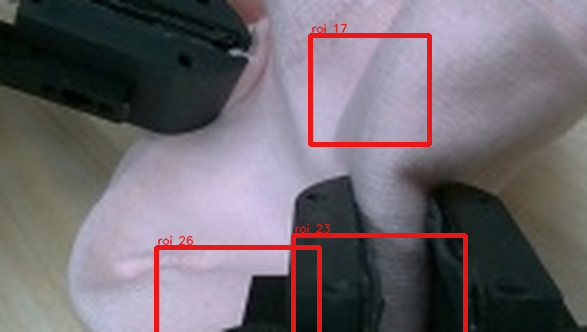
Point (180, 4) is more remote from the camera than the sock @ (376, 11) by 40 mm.
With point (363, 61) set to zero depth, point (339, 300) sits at -26 mm.
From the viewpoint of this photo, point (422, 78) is 86 mm away.
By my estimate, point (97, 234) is 127 mm from the camera.
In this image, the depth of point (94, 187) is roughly 164 mm.
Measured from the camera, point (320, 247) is 81 mm away.
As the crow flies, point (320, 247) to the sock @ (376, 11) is 33 mm.
